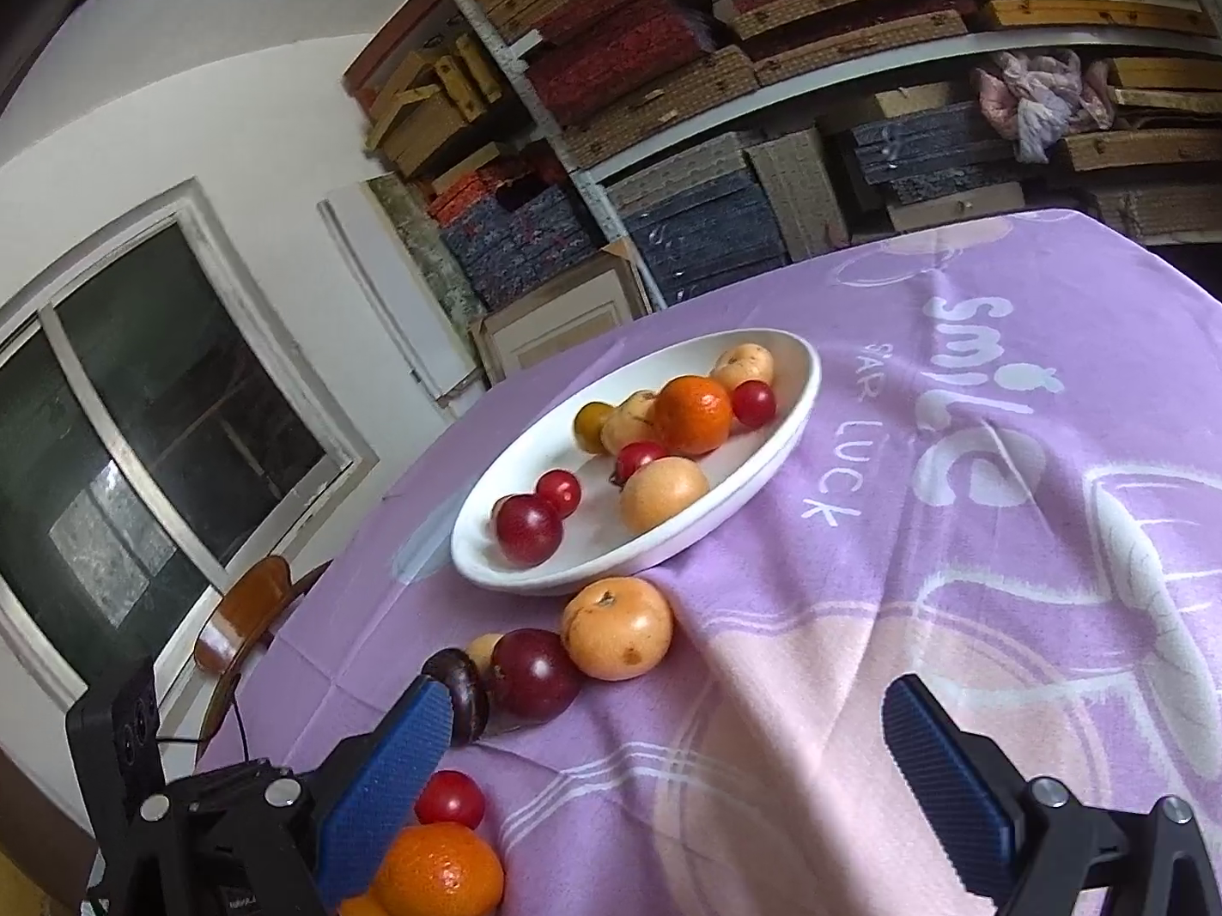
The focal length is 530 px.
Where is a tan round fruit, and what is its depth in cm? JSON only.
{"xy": [617, 625], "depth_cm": 19.9}
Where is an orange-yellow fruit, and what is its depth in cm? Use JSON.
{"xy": [440, 881], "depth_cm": 13.5}
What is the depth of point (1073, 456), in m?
0.18
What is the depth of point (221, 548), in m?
1.08
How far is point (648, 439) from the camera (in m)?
0.32
